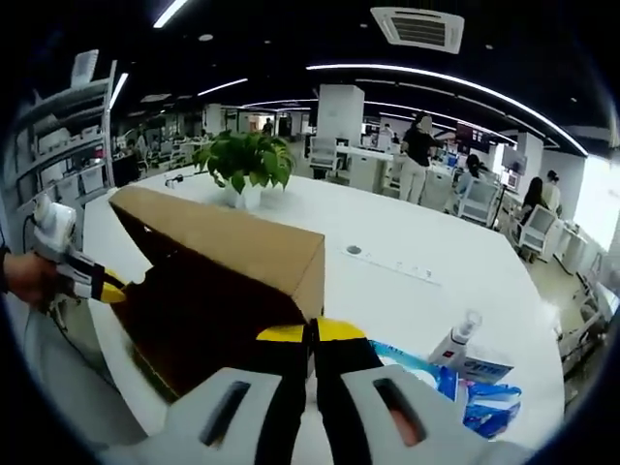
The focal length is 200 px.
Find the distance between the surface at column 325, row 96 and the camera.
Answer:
4.66 m
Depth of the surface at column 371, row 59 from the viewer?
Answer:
2.70 m
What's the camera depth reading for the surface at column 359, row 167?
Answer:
3.01 m
